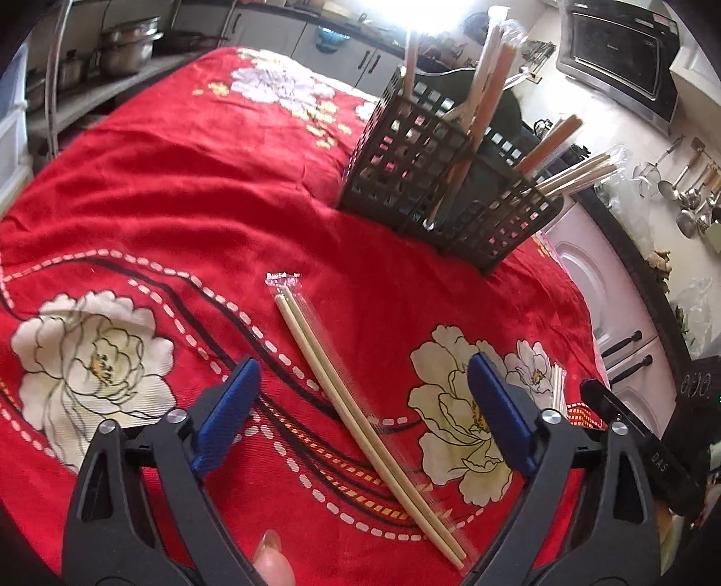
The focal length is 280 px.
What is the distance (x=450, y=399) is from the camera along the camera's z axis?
0.502ft

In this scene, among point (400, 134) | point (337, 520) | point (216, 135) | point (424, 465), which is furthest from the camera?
point (216, 135)

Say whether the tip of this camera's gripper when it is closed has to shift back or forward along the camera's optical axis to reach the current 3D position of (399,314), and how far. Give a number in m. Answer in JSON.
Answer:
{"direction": "forward", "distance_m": 0.044}

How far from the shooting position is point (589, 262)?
0.474 m

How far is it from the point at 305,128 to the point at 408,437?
0.307 metres

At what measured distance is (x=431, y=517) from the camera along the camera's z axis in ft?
0.337

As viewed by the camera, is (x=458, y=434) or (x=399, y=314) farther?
(x=399, y=314)

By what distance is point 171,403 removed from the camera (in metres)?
0.087

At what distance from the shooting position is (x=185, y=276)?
0.124 m

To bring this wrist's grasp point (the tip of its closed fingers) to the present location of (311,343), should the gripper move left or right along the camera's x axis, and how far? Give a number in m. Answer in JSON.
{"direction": "left", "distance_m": 0.024}

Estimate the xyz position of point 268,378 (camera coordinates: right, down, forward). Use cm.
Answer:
(-4.2, 4.2, 11.8)

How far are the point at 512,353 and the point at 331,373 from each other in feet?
0.554

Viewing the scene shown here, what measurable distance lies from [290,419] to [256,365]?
0.095 feet

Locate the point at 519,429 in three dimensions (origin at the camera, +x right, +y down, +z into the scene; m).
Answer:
(0.046, 0.040, 0.062)

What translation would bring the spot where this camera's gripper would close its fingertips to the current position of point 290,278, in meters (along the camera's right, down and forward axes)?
(-0.039, -0.040, 0.023)

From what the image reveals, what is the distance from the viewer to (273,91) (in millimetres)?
304

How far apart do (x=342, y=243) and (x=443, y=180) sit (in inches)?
3.59

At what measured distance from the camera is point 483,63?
5.75 inches

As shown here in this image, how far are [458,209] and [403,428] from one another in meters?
0.174

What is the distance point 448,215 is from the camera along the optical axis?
0.224 metres

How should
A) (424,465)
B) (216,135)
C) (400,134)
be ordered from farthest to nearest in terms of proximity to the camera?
(216,135) → (400,134) → (424,465)

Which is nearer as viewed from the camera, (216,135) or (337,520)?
(337,520)

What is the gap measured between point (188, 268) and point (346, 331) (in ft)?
0.307

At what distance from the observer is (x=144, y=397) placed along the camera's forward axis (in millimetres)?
81

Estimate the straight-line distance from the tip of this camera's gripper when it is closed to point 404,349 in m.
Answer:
0.041

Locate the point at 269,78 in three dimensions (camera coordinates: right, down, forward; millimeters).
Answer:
(-139, -321, 320)

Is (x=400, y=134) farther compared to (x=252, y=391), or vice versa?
(x=400, y=134)
